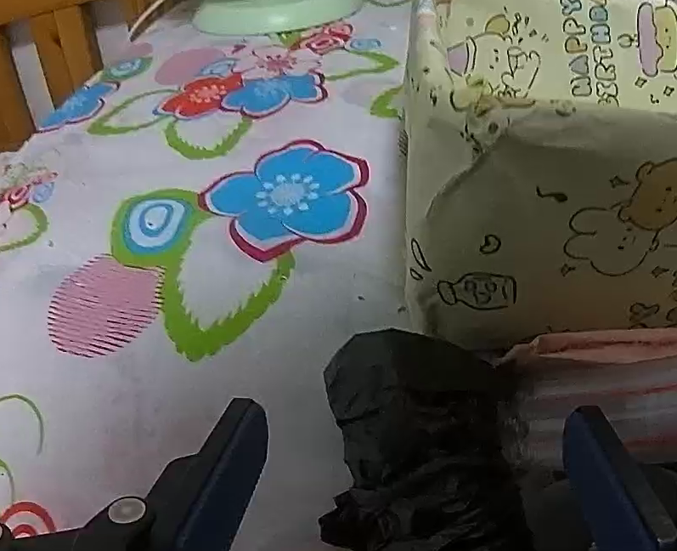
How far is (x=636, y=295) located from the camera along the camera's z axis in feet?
0.478

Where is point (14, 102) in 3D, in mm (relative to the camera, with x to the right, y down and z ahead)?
(-517, -262, 672)

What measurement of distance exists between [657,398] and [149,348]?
0.174m

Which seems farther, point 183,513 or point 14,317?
point 14,317

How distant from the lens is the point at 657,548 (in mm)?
59

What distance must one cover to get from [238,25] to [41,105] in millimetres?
444

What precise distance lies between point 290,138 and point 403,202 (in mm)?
89

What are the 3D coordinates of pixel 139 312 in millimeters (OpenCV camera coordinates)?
(-83, 15, 205)

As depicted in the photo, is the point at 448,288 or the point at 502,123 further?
the point at 448,288

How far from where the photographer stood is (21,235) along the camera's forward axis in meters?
0.248

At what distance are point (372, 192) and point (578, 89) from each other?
0.122 metres

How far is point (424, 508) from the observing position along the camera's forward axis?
0.382 feet

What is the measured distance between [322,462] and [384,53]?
12.87 inches

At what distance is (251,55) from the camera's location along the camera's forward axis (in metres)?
0.396

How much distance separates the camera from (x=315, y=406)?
17.1cm

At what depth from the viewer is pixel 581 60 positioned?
23.0 centimetres

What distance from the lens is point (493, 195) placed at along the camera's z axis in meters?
0.121

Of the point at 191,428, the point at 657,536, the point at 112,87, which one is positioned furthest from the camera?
the point at 112,87

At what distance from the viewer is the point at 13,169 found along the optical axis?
30.1cm

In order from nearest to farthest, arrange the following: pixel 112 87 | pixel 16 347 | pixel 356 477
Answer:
pixel 356 477 < pixel 16 347 < pixel 112 87

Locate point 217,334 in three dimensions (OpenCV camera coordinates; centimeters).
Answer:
(-4.6, 2.2, 19.6)

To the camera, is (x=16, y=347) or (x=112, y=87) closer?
(x=16, y=347)

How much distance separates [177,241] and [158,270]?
0.062 ft
